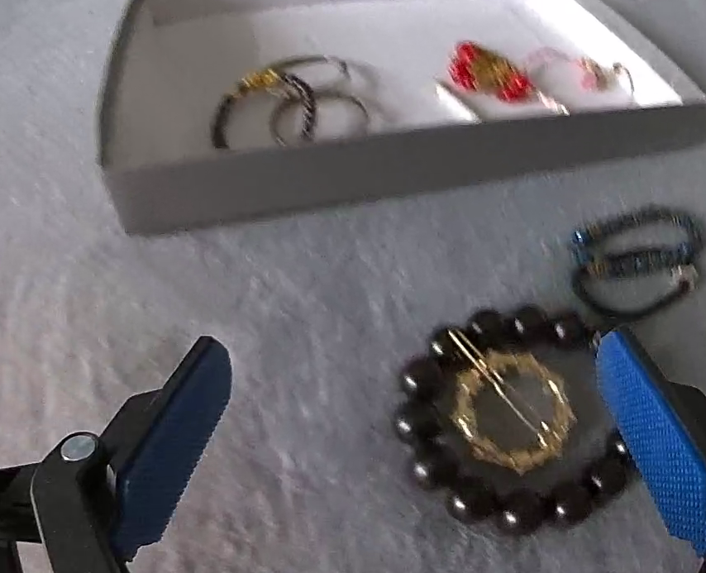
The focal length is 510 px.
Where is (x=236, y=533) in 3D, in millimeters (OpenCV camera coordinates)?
(-34, 71, 130)

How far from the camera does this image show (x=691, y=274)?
18.5 cm

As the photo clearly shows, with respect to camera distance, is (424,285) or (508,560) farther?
(424,285)

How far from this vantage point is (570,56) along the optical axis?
0.28 m

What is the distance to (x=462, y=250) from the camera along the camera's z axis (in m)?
0.19

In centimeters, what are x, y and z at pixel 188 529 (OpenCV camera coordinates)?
(-4.8, 7.1, 12.9)

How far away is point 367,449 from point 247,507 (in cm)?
4.0

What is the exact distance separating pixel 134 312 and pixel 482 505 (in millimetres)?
128

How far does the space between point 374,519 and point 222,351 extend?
0.07m

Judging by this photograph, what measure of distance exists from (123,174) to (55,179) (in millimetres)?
73

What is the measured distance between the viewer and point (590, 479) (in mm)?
133

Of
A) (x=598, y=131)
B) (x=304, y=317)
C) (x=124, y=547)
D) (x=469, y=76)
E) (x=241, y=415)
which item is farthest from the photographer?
(x=469, y=76)

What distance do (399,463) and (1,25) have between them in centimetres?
38.9

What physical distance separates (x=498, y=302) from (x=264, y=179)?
3.72 inches

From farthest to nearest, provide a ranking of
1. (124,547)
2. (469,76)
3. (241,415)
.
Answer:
(469,76) > (241,415) > (124,547)

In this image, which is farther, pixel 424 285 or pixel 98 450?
pixel 424 285

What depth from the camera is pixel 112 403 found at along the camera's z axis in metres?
0.15

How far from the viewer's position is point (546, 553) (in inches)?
5.00

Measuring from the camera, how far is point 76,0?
30.5 cm

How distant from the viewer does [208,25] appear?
0.918 feet

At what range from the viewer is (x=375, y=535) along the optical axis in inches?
5.20

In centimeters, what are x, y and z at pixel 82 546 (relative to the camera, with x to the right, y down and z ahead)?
(-3.7, 3.6, 5.6)

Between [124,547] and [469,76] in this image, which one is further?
[469,76]
